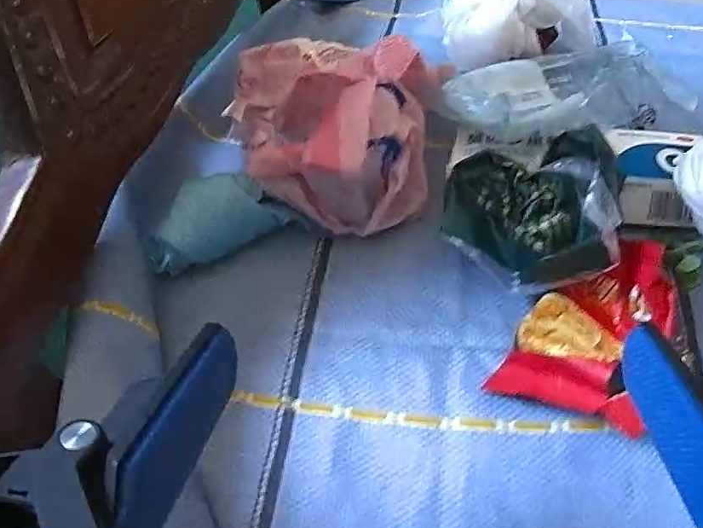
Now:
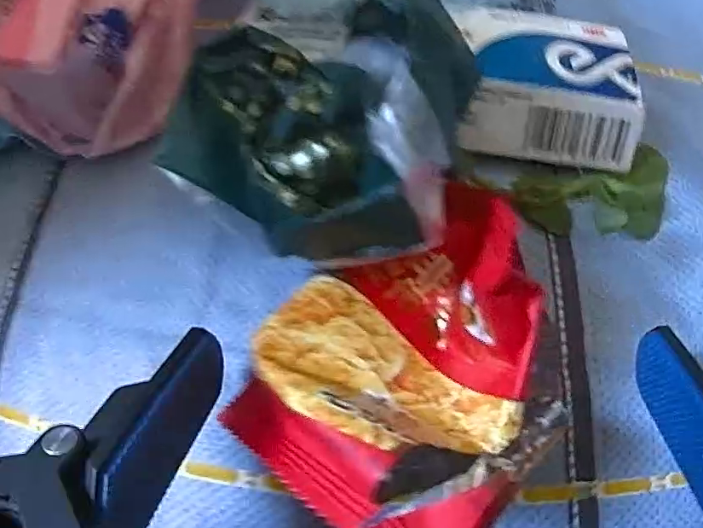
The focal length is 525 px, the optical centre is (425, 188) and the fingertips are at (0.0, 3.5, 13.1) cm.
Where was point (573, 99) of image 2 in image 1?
[677, 185]
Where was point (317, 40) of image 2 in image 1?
[515, 156]
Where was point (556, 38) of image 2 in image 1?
[662, 146]
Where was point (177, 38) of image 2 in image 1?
[420, 154]
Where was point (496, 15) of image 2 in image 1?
[621, 134]
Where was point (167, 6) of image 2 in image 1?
[416, 133]
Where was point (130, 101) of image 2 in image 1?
[397, 196]
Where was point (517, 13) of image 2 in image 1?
[634, 130]
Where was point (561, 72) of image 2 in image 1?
[668, 168]
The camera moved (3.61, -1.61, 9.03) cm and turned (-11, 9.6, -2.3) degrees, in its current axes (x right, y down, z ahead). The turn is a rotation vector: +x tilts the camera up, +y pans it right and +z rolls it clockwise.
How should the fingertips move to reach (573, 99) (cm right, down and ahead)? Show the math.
Same point in image 1: (677, 185)
Lens distortion: too large to triangulate
Estimated depth ≈ 14.9 cm
Right of the camera ≈ 4.4 cm
Down from the camera ≈ -2.6 cm
From the fingertips = (right, down, depth) − fingertips = (4.4, -2.6, 14.9) − (0.0, 3.5, 13.1) = (4.4, -6.1, 1.8) cm
Between the fingers? no
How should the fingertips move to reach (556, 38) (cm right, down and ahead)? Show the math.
Same point in image 1: (662, 146)
Lens distortion: too large to triangulate
Estimated depth ≈ 16.3 cm
Right of the camera ≈ 4.3 cm
Down from the camera ≈ -4.9 cm
From the fingertips = (right, down, depth) − fingertips = (4.3, -4.9, 16.3) − (0.0, 3.5, 13.1) = (4.3, -8.4, 3.2) cm
Between the fingers? no
